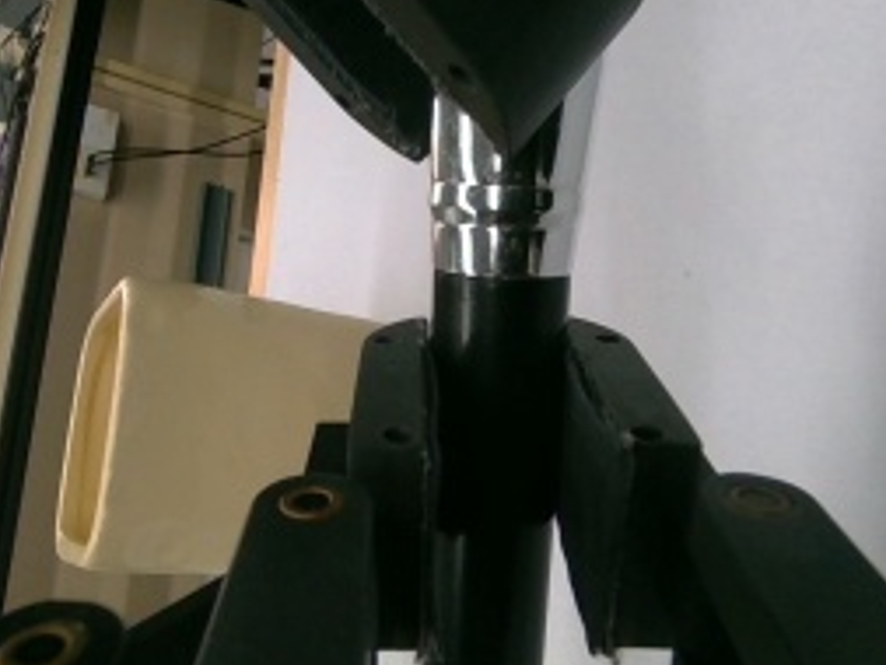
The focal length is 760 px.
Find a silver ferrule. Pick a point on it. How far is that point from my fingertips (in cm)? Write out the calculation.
Where the fingertips would meet: at (479, 389), depth ~ 11.4 cm
Silver ferrule: at (502, 197), depth ~ 7.4 cm
Ahead = object depth - fingertip depth = 7.4 - 11.4 = -4.0 cm
Right of the fingertips ~ -0.1 cm
Down from the fingertips ~ -2.1 cm
Straight-line distance = sqrt(ahead**2 + right**2 + down**2) = sqrt((-4.0)**2 + (-0.1)**2 + (-2.1)**2) = 4.5 cm
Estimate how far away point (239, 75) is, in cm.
163.2
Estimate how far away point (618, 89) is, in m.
0.22
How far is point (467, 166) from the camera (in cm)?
7.5
